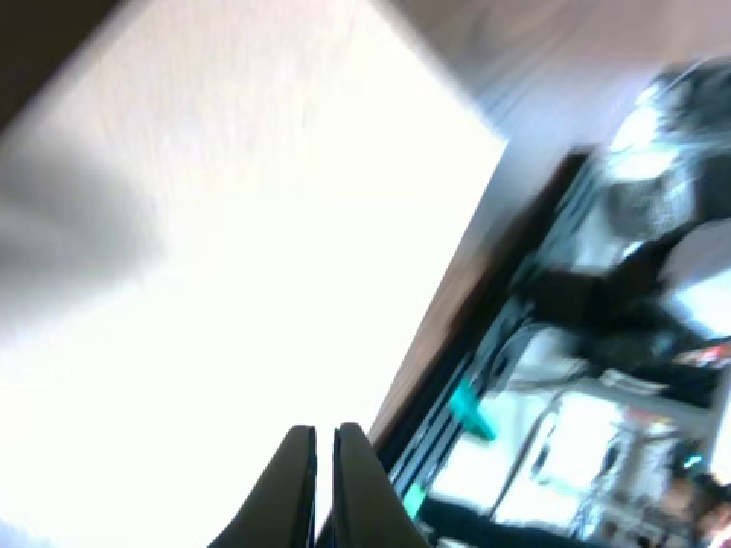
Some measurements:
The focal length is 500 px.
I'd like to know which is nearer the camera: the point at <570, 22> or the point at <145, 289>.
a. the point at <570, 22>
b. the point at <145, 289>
b.
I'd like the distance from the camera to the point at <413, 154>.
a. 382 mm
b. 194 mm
a.
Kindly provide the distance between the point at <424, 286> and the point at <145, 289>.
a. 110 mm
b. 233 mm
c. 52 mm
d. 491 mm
b.
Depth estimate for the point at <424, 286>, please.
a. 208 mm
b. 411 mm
b.
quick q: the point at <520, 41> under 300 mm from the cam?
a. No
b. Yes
a.
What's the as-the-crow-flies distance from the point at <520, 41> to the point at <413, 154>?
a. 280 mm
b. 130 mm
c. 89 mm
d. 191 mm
d.
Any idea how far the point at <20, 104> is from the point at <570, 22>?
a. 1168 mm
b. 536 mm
b.
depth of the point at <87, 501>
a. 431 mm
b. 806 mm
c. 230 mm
c.
